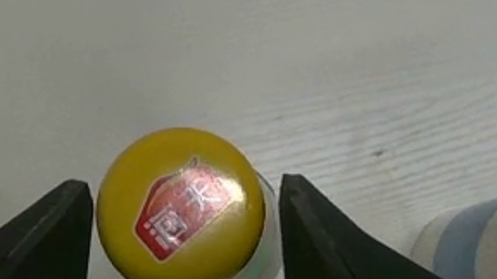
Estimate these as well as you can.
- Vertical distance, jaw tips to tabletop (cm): 17.2
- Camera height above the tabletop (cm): 32.1
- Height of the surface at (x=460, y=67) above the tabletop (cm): 0.0
